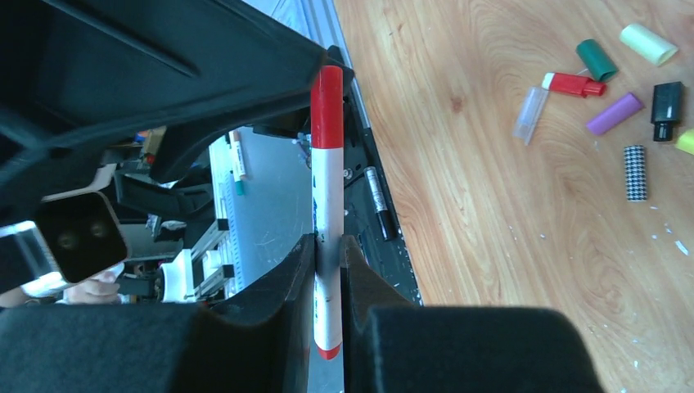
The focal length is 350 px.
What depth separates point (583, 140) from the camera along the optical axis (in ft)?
0.82

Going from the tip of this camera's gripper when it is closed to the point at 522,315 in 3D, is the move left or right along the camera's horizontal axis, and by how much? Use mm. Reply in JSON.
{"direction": "right", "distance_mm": 23}

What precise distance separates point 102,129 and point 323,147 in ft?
0.23

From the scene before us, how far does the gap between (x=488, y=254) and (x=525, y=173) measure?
7.6 cm

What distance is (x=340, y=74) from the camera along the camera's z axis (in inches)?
5.14

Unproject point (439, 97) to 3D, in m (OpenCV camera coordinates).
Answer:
(0.097, -0.097, 0.355)

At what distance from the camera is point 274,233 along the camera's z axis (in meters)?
0.63

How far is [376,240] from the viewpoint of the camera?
1.366 feet

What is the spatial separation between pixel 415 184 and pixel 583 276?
174mm

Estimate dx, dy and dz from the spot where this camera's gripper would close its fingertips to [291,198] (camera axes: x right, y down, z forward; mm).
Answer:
(-80, -13, 437)

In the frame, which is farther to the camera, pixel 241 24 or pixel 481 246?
pixel 481 246

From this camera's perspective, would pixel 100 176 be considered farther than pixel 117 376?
Yes

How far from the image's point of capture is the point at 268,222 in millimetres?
654

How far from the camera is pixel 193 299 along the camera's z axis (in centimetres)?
93.9

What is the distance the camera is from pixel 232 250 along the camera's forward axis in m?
0.79

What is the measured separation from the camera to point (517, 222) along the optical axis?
287mm

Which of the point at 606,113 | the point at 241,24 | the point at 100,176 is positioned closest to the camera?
the point at 241,24

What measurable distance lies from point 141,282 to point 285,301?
1.04 m

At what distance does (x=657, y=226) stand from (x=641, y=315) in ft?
0.19

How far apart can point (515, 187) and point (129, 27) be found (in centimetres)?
28.1

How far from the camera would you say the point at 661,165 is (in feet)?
0.71

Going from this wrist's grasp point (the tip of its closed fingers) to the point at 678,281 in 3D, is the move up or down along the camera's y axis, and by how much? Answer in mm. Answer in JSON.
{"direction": "down", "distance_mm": 32}

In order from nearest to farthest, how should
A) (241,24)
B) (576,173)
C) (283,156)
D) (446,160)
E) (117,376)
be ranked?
(117,376) < (241,24) < (576,173) < (446,160) < (283,156)

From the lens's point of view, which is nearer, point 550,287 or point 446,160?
point 550,287

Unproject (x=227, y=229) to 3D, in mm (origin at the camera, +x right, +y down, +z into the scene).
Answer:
(-267, 82, 812)

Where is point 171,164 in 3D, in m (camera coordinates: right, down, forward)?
(-0.090, -0.016, 0.184)

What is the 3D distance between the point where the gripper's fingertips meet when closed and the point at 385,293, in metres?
0.07
